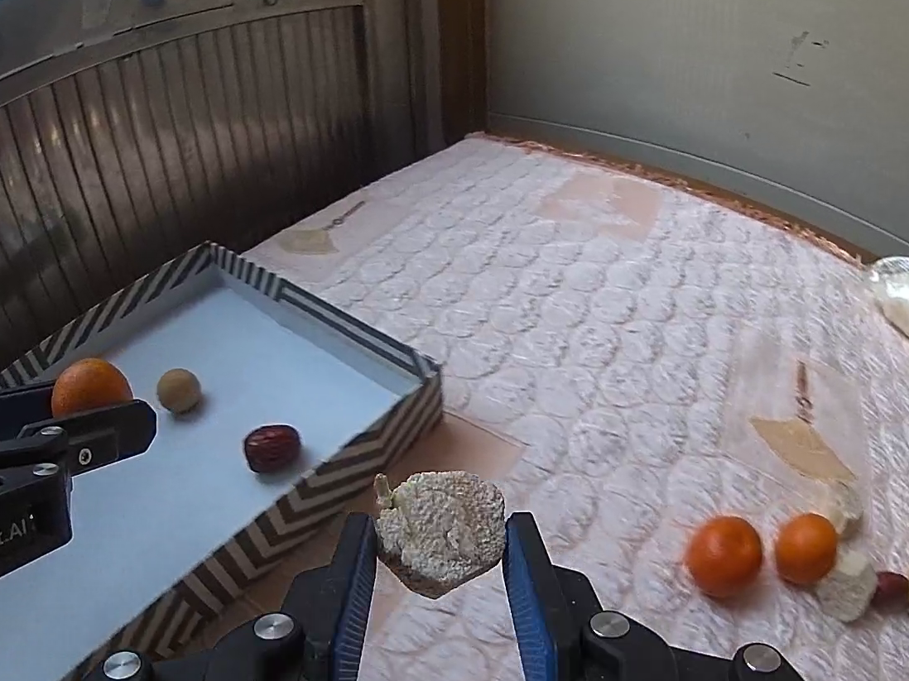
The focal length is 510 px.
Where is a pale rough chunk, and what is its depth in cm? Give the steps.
Pixel: (441, 523)
Opposite edges: (438, 472), (444, 593)
Apparent size = √((444 - 438)² + (593 - 472)²) = 121 px
True size ≈ 2.9 cm
Distance = focal length × true size / apparent size = 510 × 2.9 / 121 = 12.2 cm
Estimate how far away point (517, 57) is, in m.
0.663
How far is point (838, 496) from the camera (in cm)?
19.2
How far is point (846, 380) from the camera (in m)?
0.270
